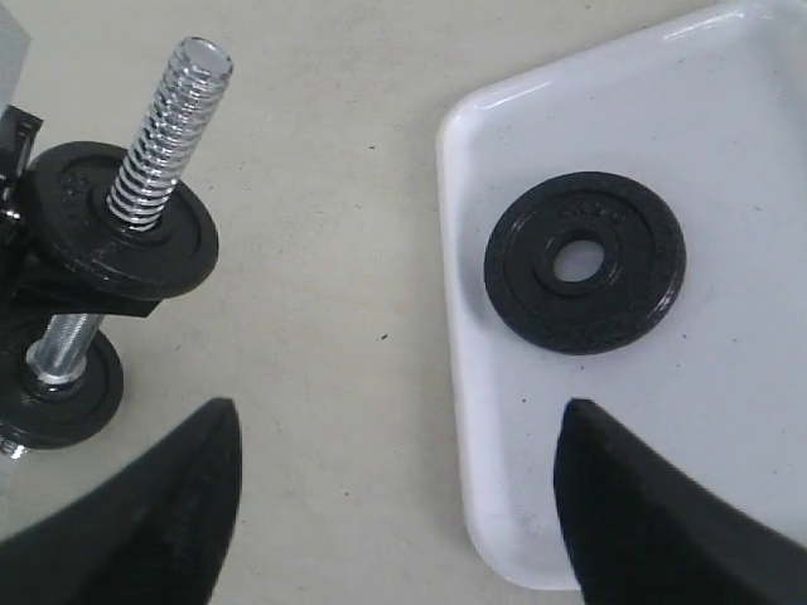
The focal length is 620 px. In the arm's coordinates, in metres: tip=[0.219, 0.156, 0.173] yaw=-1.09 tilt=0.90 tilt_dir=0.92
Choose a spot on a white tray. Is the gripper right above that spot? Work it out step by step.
White tray: at (690, 106)
Going straight down, the gripper lands at: (593, 512)
Offset right in the picture: about 0.070 m
Offset up in the picture: about 0.191 m
Picture right, in the arm's axes = (cos(yaw), sin(yaw)) = (cos(-1.09), sin(-1.09)) = (0.462, -0.887)
Picture up, in the arm's axes = (-sin(yaw), cos(yaw)) = (0.887, 0.462)
Move = offset right * picture right + offset up * picture up = 0.070 * (0.462, -0.887) + 0.191 * (0.887, 0.462) = (0.202, 0.026) m
Goal = tip + move = (0.219, 0.156) + (0.202, 0.026) = (0.421, 0.182) m
Length of the move = sqrt(0.202^2 + 0.026^2) = 0.204 m
Lined up (within 0.02 m)? 0.204 >= 0.02, so no
